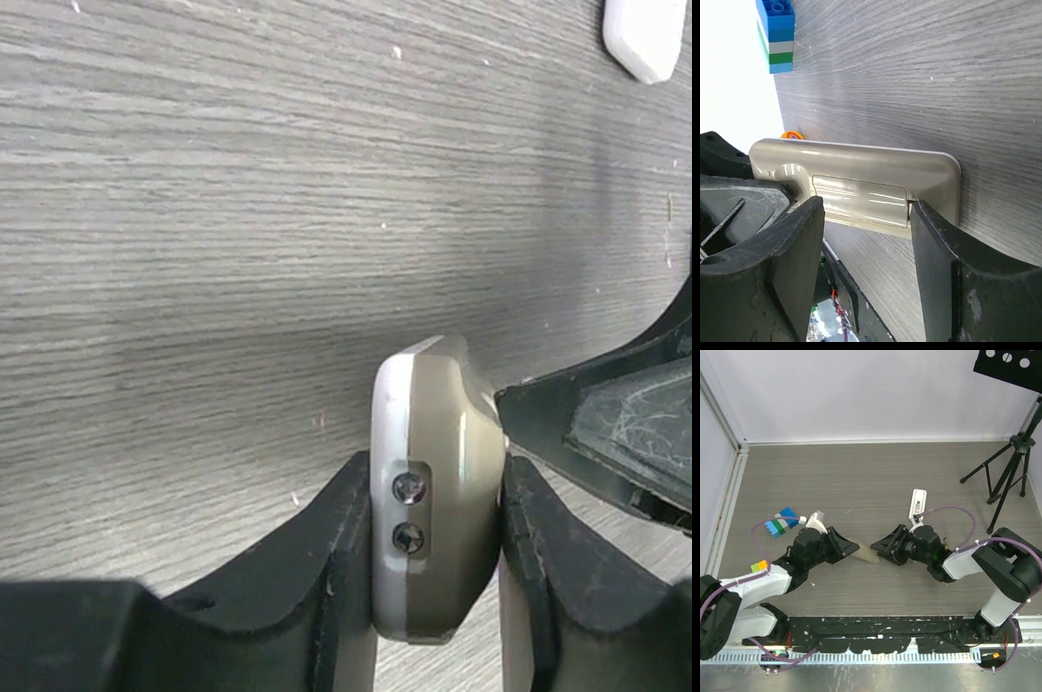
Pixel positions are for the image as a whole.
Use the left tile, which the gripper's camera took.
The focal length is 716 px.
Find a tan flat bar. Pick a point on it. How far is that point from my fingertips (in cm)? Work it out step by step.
Where the fingertips would meet: pixel (431, 472), depth ≈ 14.9 cm
Tan flat bar: pixel (425, 400), depth ≈ 11.1 cm
Forward = object depth - fingertip depth = 11.1 - 14.9 = -3.8 cm
Right of the fingertips ≈ 0.0 cm
Down from the fingertips ≈ -1.6 cm
Distance = sqrt(forward^2 + right^2 + down^2) = sqrt((-3.8)^2 + 0.0^2 + (-1.6)^2) = 4.1 cm
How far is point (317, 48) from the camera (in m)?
0.193
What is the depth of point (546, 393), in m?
0.228
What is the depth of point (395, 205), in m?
0.221
